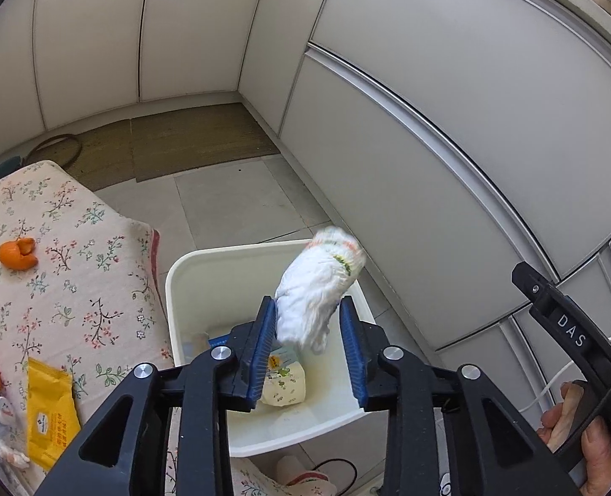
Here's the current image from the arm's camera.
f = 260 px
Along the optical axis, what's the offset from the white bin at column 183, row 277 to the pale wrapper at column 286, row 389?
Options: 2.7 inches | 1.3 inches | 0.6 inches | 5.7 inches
5.7 inches
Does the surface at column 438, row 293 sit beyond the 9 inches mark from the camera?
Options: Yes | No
Yes
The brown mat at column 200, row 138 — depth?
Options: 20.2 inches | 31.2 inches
31.2 inches
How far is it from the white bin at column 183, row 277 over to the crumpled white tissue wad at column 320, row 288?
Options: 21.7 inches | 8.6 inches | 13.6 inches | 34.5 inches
8.6 inches
